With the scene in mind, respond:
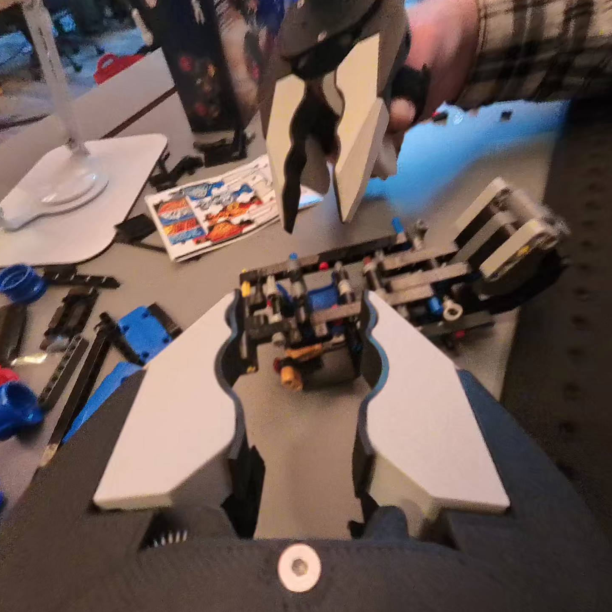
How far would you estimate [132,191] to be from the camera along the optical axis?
0.365 m

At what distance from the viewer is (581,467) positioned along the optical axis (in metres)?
0.141

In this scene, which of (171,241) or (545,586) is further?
(171,241)

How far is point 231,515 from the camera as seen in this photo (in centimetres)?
15.7

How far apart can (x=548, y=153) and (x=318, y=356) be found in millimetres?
296

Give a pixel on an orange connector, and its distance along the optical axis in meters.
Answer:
(292, 373), 0.178 meters

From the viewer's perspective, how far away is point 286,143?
215 mm

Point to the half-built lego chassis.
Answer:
[358, 303]

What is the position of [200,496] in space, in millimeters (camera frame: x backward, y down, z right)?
(-63, 37, -21)

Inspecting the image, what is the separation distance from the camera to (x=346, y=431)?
184 mm

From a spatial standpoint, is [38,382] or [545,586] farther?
[38,382]

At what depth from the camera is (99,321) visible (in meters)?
0.259

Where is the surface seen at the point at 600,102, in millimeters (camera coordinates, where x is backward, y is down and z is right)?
(-318, -177, 258)

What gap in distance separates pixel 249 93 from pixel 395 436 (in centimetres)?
46.2

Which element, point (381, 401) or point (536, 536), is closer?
point (536, 536)

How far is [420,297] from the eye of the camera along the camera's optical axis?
0.572ft

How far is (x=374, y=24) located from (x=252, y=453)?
0.245 meters

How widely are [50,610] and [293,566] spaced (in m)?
0.034

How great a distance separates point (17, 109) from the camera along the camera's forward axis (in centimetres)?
283.2
